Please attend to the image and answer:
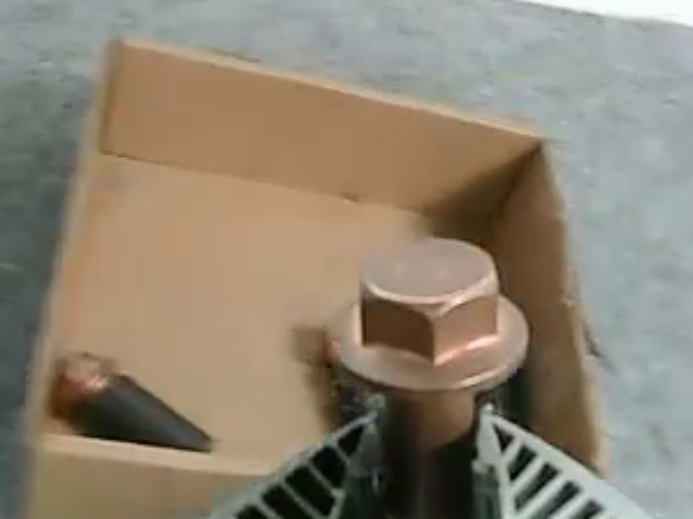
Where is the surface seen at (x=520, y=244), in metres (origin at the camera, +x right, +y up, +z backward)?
(0.062, 0.005, -0.370)

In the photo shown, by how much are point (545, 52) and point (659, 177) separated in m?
0.087

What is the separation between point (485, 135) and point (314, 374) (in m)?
0.105

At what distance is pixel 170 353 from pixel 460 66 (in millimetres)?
219

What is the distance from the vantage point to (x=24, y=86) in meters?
0.395

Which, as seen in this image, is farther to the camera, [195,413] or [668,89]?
[668,89]

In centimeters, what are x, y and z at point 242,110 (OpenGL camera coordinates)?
(-3.5, 5.1, -36.1)

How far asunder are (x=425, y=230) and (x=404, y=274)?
0.927 ft

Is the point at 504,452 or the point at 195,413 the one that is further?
the point at 195,413

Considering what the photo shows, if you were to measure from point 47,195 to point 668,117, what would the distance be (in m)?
0.297

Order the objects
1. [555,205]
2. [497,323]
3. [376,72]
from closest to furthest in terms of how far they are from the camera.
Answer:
1. [497,323]
2. [555,205]
3. [376,72]

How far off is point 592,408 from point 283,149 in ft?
0.475

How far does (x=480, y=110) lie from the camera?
1.516 ft

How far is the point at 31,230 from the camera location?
1.157 ft

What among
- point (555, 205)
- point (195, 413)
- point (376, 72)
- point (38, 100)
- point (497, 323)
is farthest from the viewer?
point (376, 72)

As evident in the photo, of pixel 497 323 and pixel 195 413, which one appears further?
pixel 195 413

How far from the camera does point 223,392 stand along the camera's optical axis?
1.070 ft

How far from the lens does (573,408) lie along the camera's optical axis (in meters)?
0.309

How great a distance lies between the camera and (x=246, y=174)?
38.2 cm

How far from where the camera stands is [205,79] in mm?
351

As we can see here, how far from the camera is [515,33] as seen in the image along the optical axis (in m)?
0.511

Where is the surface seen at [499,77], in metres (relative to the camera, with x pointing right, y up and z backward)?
(0.071, 0.084, -0.484)

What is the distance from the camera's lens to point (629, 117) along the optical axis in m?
0.493
